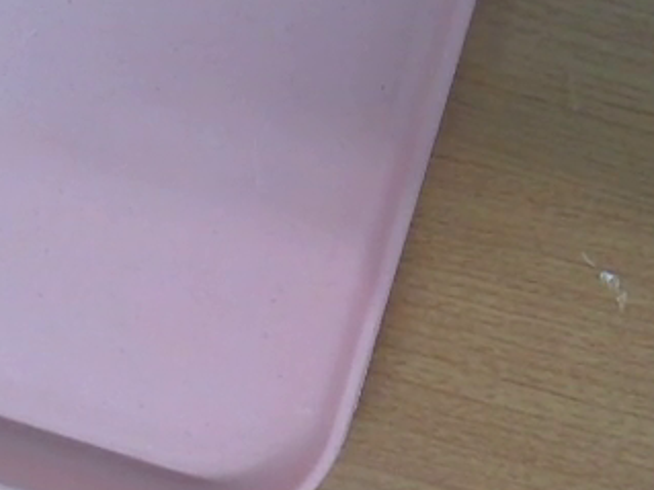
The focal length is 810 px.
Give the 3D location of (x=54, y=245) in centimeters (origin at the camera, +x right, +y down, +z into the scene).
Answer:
(-5.9, 0.0, 17.3)

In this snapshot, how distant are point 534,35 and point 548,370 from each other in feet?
0.228

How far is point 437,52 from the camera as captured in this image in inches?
6.46

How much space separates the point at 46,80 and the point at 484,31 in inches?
3.67

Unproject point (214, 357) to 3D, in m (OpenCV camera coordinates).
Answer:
(-0.024, 0.024, 0.172)

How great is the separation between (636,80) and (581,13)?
1.8 cm

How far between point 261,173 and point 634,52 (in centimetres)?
8.0

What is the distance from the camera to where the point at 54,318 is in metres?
0.173

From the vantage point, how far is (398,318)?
17.2 cm

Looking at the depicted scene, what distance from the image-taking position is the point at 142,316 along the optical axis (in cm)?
17.2

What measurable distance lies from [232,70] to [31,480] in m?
0.096

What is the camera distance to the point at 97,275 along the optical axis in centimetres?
17.3

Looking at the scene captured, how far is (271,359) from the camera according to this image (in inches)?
6.73

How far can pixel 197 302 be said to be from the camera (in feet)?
0.564

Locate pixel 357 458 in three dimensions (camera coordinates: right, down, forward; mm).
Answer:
(7, 47, 172)

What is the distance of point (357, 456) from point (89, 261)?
0.237 ft

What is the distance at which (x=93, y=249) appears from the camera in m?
0.173

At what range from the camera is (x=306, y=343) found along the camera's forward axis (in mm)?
171
